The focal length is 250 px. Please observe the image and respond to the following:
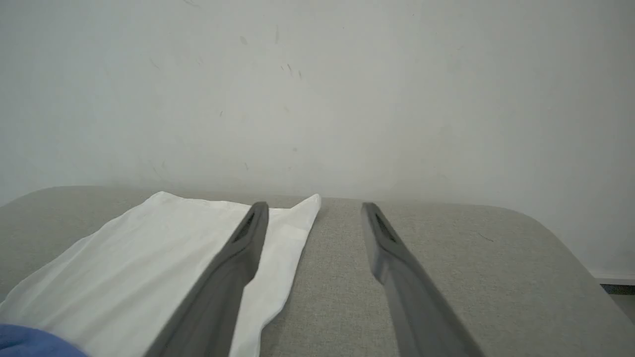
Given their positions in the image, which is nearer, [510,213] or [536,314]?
[536,314]

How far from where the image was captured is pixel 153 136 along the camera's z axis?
0.59 meters

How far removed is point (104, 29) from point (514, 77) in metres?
0.74

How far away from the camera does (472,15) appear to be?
35.8cm

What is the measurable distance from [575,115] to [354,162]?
0.40 metres

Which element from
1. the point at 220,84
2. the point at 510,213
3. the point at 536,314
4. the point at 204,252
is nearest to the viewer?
the point at 536,314

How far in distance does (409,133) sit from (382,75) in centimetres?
12.5

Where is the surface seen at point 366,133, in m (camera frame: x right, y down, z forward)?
(0.103, -0.089, 0.495)

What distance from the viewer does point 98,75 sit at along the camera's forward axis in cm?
51.1

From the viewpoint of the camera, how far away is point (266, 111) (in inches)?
19.80

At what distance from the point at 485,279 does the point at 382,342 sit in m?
0.15

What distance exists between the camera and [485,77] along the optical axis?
40.3cm

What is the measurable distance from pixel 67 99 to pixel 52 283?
19.95 inches

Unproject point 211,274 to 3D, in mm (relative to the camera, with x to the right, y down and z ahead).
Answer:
(-30, 28, 70)

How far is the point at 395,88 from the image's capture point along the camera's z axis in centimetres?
43.6

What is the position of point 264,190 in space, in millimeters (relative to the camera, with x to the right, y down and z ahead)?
(-130, 35, 628)

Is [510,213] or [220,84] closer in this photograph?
[510,213]

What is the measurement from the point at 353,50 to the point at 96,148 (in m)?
0.71

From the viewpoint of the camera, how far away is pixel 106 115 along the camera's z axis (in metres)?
0.58

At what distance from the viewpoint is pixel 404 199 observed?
1.868 feet

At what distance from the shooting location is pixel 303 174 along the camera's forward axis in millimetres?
580

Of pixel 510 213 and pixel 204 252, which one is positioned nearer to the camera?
pixel 204 252

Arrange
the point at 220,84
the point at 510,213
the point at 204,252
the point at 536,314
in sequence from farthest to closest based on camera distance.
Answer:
1. the point at 220,84
2. the point at 510,213
3. the point at 204,252
4. the point at 536,314
